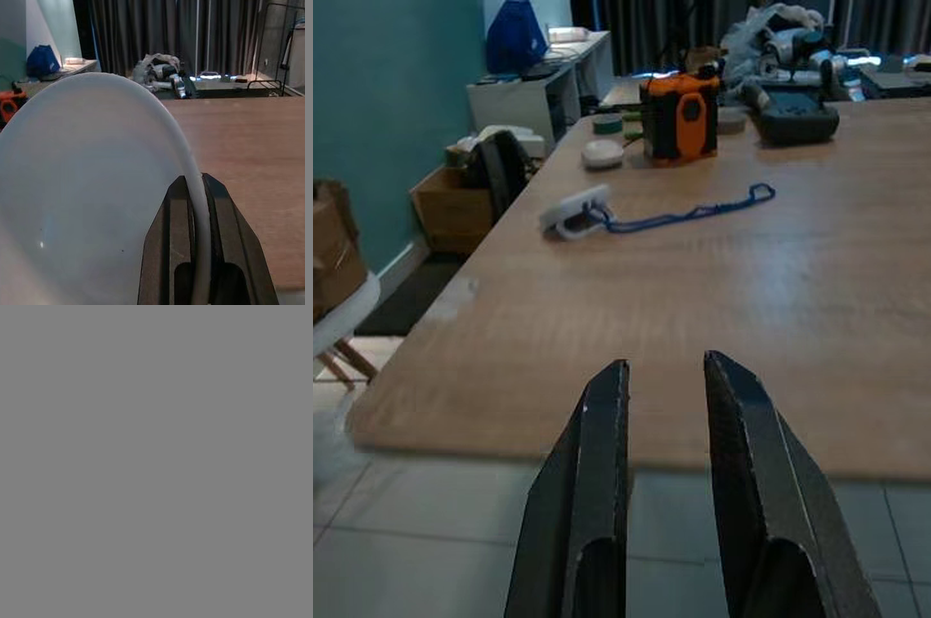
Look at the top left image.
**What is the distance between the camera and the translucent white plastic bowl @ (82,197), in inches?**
5.6

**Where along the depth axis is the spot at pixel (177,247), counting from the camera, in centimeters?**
6.8

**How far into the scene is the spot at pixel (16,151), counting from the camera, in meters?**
0.146

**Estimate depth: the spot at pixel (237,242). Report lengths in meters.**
0.069

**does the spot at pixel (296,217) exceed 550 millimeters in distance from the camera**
no

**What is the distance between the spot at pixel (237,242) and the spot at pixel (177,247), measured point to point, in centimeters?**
1.6

